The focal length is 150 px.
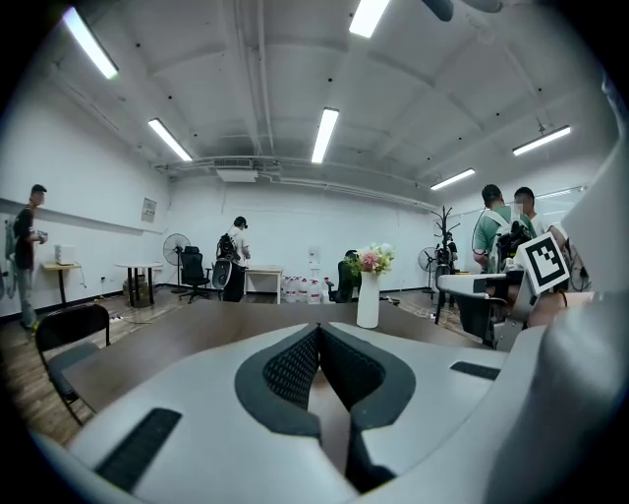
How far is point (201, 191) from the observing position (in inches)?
123.80

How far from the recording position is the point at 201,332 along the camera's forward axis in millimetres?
425

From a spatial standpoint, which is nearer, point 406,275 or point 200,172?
point 200,172

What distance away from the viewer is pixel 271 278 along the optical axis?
3.374m

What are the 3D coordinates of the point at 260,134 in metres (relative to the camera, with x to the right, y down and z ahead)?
(-1.116, -2.360, 2.469)

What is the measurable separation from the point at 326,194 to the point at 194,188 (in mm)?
3543

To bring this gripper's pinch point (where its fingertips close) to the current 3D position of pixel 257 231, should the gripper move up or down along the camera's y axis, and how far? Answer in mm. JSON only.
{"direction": "up", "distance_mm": 497}

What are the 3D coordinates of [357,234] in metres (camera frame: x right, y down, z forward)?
(1.081, -0.410, 3.794)

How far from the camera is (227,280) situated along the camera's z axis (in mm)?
1873

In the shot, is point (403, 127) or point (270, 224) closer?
point (403, 127)

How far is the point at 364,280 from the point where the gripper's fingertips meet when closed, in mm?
516

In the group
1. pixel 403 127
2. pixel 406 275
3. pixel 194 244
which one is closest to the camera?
pixel 403 127

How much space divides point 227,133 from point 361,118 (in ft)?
8.598

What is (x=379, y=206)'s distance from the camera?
3.999m

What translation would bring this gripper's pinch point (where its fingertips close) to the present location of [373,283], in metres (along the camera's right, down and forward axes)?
(0.224, 0.077, 0.454)

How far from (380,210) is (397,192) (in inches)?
32.60

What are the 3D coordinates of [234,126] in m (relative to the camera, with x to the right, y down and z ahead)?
(-1.539, -2.343, 2.113)

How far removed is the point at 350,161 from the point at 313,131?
1.494m

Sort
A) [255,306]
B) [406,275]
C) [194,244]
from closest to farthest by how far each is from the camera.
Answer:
[255,306] < [194,244] < [406,275]

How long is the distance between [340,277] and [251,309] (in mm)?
1389

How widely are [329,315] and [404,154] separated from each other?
4193mm

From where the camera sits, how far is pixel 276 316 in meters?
0.658

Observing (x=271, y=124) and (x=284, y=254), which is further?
(x=284, y=254)

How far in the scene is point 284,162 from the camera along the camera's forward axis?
313.9cm

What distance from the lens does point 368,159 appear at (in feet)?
11.453

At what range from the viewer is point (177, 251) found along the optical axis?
9.061ft

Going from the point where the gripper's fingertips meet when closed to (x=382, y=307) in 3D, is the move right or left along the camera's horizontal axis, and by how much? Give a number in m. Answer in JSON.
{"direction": "right", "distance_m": 0.388}
